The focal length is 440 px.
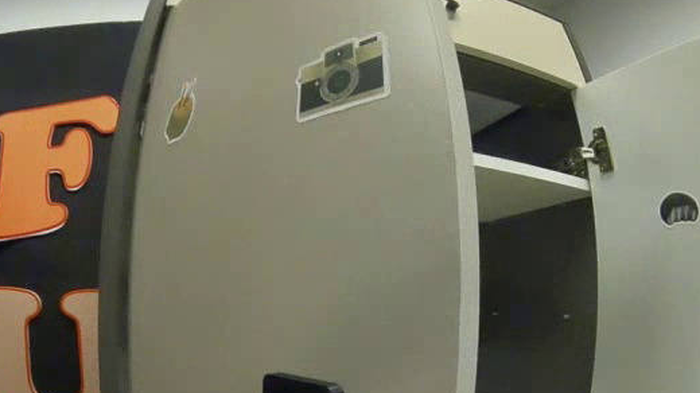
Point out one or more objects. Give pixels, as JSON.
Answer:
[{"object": "smaller sticker", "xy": [178, 112]}]

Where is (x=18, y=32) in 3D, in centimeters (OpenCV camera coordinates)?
(-52.7, -37.1, 52.9)

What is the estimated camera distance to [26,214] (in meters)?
0.462

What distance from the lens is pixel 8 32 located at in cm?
52.8

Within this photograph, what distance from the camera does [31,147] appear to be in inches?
19.21

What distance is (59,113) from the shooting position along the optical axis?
51.0 cm

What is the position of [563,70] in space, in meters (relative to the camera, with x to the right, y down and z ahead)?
(0.161, -0.118, 0.289)

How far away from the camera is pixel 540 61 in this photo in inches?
11.22

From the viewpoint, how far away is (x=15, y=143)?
48.3cm

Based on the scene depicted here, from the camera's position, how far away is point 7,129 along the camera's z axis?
0.484m

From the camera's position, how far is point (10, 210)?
0.457m
